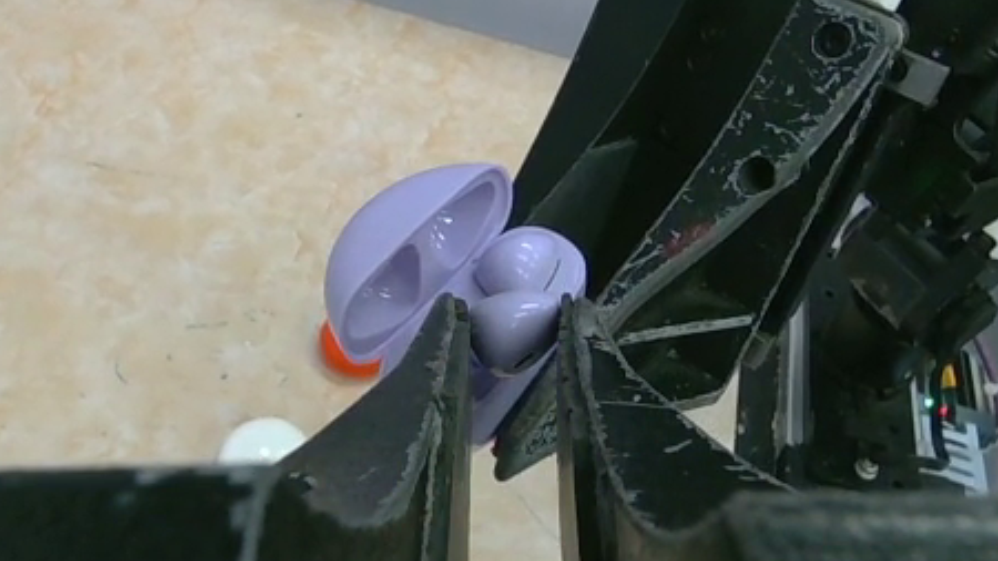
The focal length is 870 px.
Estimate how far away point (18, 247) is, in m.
0.542
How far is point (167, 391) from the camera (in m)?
0.492
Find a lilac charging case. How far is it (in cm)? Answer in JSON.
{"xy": [406, 251], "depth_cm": 15.4}
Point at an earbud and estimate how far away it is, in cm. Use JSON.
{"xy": [511, 324], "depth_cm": 14.9}
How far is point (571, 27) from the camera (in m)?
0.815
